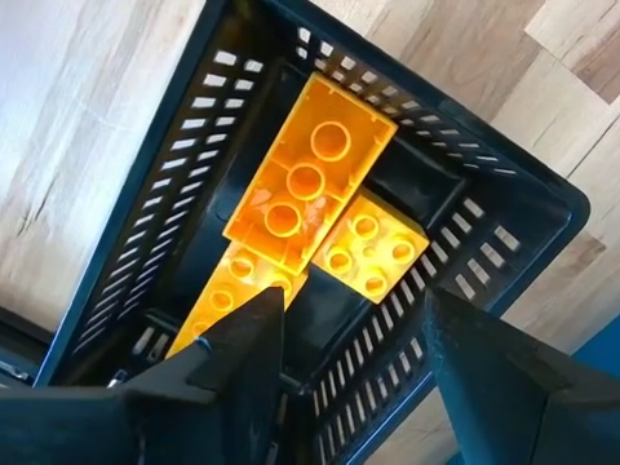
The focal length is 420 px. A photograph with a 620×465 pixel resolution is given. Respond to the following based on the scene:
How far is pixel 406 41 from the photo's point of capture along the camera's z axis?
5.83 inches

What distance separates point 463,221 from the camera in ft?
0.50

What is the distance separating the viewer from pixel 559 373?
0.06m

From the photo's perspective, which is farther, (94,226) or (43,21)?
(94,226)

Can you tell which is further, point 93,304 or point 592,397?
point 93,304

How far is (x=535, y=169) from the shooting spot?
0.11 meters

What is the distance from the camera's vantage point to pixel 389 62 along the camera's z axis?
0.10 metres

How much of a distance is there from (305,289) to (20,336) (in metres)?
0.13

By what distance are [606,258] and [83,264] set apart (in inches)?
9.00

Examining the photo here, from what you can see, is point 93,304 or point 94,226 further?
point 94,226

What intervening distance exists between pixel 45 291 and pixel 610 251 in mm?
251

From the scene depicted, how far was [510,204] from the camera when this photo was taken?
0.13 meters

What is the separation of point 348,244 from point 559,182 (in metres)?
0.07

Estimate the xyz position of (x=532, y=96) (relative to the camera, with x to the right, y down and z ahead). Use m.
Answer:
(0.083, -0.050, 0.152)

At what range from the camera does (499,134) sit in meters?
0.10

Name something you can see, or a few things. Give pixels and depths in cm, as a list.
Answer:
- basket (186, 212): 16.5 cm

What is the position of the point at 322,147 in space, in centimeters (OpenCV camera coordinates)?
(0.4, -2.8, 13.8)

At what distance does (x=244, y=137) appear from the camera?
161 mm
